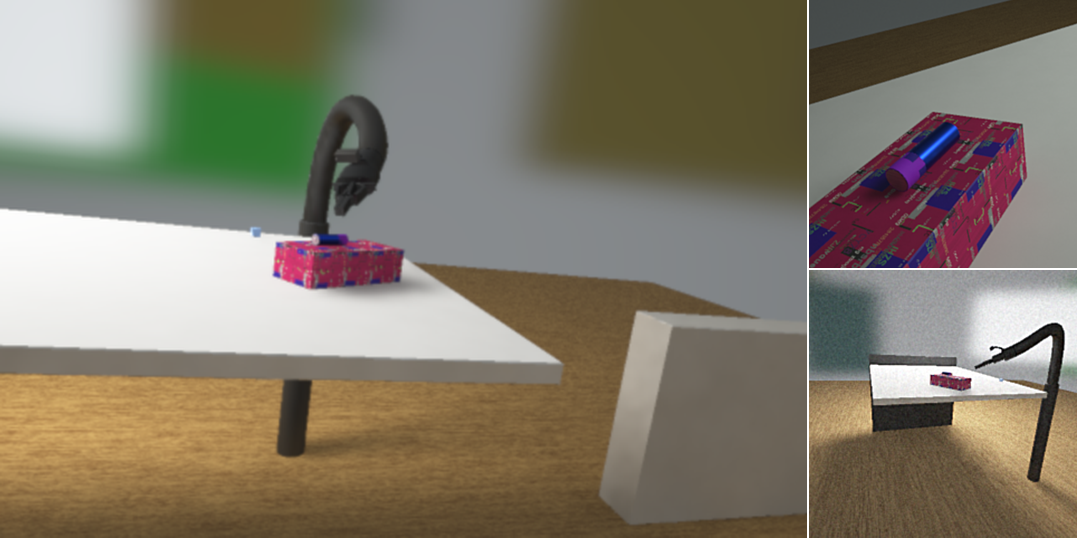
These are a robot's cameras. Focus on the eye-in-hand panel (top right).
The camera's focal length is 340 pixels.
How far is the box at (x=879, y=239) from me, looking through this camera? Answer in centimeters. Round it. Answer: around 22 cm
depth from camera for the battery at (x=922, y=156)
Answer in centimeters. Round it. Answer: around 26 cm
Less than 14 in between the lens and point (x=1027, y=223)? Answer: yes
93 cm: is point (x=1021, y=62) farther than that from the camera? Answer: no
